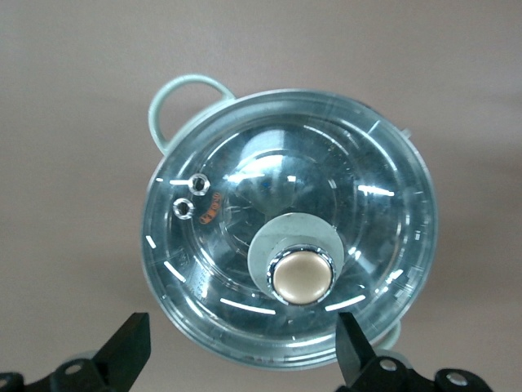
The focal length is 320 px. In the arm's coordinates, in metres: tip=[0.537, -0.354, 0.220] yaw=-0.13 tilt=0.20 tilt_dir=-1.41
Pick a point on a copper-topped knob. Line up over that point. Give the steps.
Copper-topped knob: pixel (301, 277)
Spot straight below the gripper: (243, 263)
Gap right in the picture ~ 0.037 m
Gap up in the picture ~ 0.001 m
Picture right, in the arm's axes = (cos(yaw), sin(yaw)) = (cos(-0.13), sin(-0.13)) = (0.992, -0.130)
Picture up, in the arm's axes = (-sin(yaw), cos(yaw)) = (0.130, 0.992)
Move = gap right * picture right + gap up * picture up = 0.037 * (0.992, -0.130) + 0.001 * (0.130, 0.992) = (0.037, -0.004) m
New position = tip + move = (0.537, -0.354) + (0.037, -0.004) = (0.574, -0.358) m
Length of the move = sqrt(0.037**2 + (-0.004)**2) = 0.037 m
Lined up already (within 0.02 m)? 0.037 >= 0.02, so no
